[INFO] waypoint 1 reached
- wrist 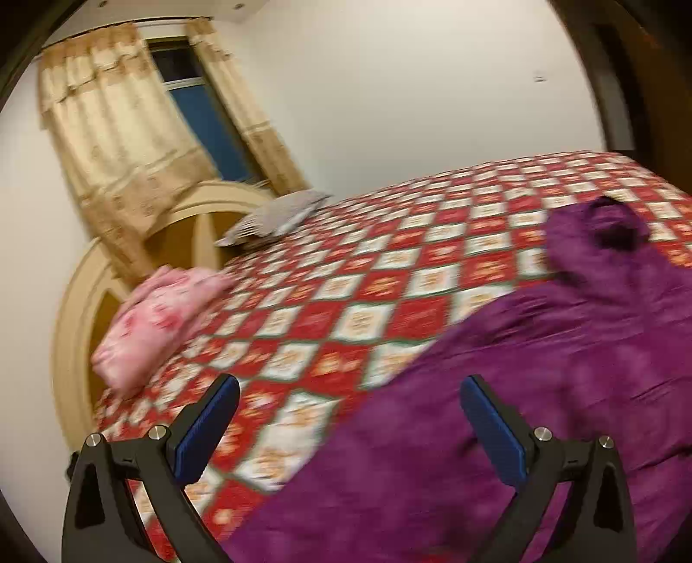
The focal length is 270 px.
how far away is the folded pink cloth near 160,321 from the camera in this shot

In this image, the depth of the folded pink cloth near 160,321 is roughly 614 mm.

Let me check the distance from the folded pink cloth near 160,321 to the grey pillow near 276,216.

The Euclidean distance from the folded pink cloth near 160,321 to the grey pillow near 276,216 measures 801 mm.

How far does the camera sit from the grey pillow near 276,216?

From where the picture was taken, the grey pillow near 276,216 is about 1239 mm away.

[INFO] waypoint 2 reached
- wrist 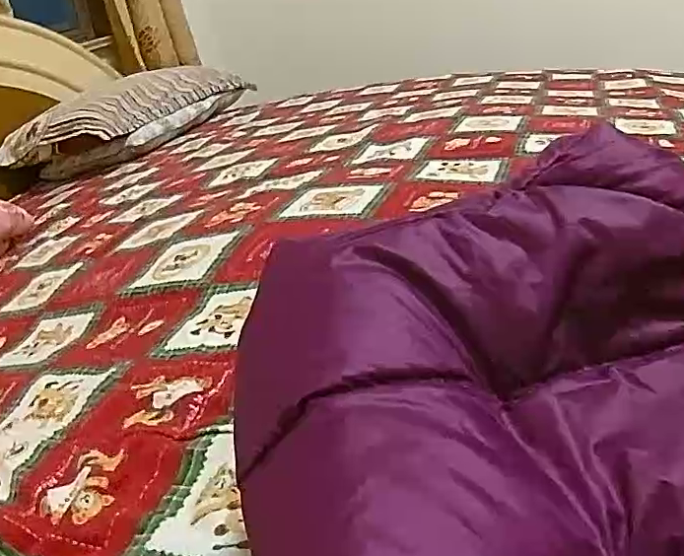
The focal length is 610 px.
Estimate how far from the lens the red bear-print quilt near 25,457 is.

Looking through the camera, the red bear-print quilt near 25,457 is about 290 mm away.

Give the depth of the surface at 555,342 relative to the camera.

The range from the camera to the surface at 555,342 is 139 mm.

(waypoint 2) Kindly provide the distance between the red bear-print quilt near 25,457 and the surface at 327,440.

Taking depth into account, the red bear-print quilt near 25,457 and the surface at 327,440 are 247 mm apart.

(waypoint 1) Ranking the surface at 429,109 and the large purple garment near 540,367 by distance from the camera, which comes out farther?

Between the surface at 429,109 and the large purple garment near 540,367, the object deeper in the scene is the surface at 429,109.

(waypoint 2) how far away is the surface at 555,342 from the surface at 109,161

The direct distance between the surface at 109,161 and the surface at 555,342 works out to 1141 mm.

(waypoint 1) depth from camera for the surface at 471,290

The surface at 471,290 appears at a camera distance of 355 mm.

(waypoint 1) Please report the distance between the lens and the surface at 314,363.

In camera coordinates, the surface at 314,363 has a depth of 378 mm.

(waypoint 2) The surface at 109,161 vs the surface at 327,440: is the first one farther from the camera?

Yes.

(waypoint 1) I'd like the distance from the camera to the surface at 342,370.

The camera is separated from the surface at 342,370 by 341 mm.

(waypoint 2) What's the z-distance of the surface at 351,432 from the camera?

The z-distance from the camera to the surface at 351,432 is 121 mm.

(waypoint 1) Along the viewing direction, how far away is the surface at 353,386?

The surface at 353,386 appears at a camera distance of 310 mm.

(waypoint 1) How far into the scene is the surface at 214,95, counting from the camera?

The picture puts the surface at 214,95 at a depth of 1275 mm.

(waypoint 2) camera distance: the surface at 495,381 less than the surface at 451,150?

Yes.

